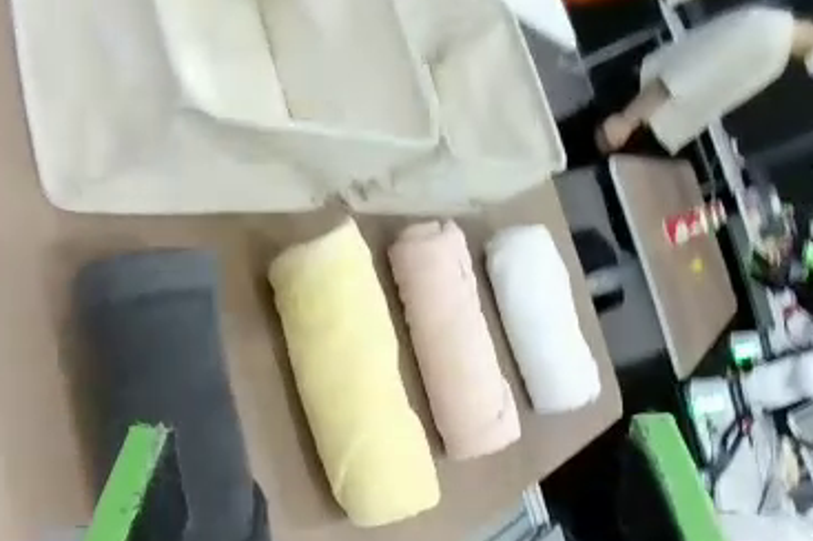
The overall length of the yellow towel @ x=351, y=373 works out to 21 centimeters.
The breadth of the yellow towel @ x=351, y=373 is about 8 centimeters.
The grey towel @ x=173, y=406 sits 40 centimeters from the camera.
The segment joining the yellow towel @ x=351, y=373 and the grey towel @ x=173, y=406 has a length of 18 centimeters.
